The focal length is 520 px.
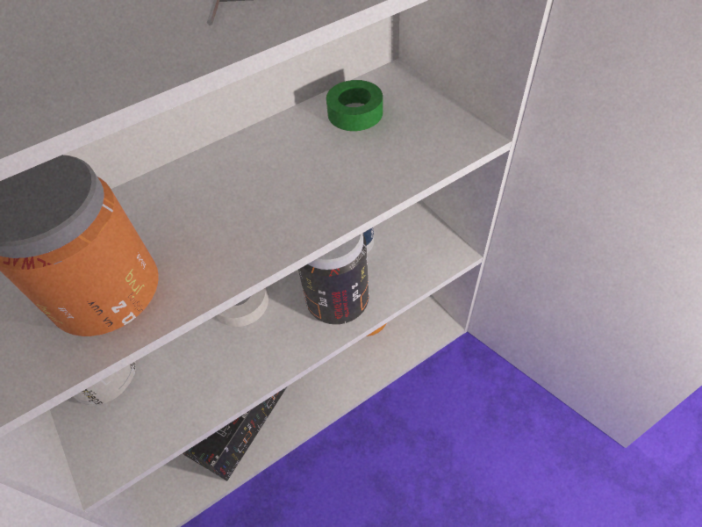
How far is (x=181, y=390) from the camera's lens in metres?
0.545

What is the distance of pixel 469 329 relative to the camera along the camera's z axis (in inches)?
30.26

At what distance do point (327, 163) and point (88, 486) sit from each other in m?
0.377

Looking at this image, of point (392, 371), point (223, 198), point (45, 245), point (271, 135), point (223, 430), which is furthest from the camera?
point (392, 371)

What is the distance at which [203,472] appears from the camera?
0.668 meters

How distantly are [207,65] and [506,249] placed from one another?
0.418 meters

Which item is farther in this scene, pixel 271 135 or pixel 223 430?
pixel 223 430

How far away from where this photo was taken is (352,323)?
1.906 feet

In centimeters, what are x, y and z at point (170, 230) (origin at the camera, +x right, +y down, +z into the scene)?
(-15.2, -2.8, 44.0)

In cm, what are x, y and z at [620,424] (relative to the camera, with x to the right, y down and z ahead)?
(33.1, 19.7, 64.1)

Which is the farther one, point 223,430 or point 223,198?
point 223,430

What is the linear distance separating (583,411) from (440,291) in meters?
0.246

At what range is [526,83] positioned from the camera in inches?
17.01

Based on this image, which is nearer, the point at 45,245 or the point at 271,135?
the point at 45,245

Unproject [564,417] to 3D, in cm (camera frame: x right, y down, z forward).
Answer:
(28.4, 20.5, 69.4)

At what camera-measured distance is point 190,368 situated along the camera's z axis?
1.835 feet

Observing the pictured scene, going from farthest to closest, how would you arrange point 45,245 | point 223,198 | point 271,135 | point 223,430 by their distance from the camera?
point 223,430, point 271,135, point 223,198, point 45,245

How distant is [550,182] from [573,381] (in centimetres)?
29.8

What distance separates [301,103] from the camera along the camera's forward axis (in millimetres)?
532

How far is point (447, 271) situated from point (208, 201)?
294mm

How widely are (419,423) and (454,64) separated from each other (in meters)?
0.452

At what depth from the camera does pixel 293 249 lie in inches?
16.57

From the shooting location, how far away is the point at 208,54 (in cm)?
27.3
